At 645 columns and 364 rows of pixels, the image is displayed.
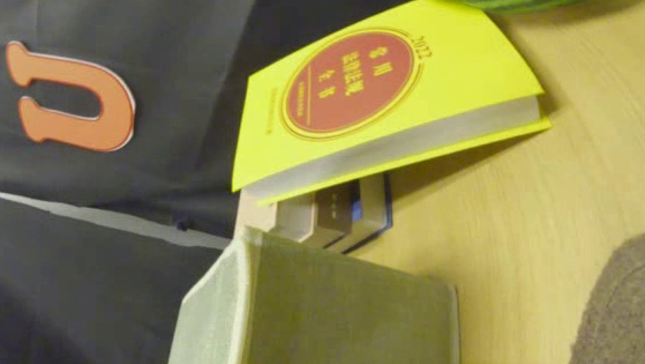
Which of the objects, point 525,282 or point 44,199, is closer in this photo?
point 525,282

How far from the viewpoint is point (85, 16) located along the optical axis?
451 millimetres

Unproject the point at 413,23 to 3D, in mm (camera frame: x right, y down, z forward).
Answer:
(92, -164, 300)

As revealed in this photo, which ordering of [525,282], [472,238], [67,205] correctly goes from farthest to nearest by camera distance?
[67,205] → [472,238] → [525,282]

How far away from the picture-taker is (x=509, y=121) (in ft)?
0.774

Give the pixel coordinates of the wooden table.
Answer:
[576, 205]

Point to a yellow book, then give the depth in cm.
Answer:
(380, 93), 28.0 cm

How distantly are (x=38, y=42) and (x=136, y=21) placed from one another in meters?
0.202

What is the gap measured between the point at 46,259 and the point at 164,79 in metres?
0.692

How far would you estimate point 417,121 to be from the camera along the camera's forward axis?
0.248 metres

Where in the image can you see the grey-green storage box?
[352,354]

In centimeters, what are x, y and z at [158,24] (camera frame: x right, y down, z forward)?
(-22.6, -29.1, 48.8)

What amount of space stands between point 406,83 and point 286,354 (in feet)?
0.737

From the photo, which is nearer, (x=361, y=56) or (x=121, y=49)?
(x=361, y=56)

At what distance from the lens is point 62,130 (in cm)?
66.8

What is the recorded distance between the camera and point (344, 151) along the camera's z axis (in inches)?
10.88

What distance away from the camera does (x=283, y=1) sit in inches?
18.42

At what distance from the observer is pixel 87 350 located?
2.364ft

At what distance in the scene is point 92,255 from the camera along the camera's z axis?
86.2 cm

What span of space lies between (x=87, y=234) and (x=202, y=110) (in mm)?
592
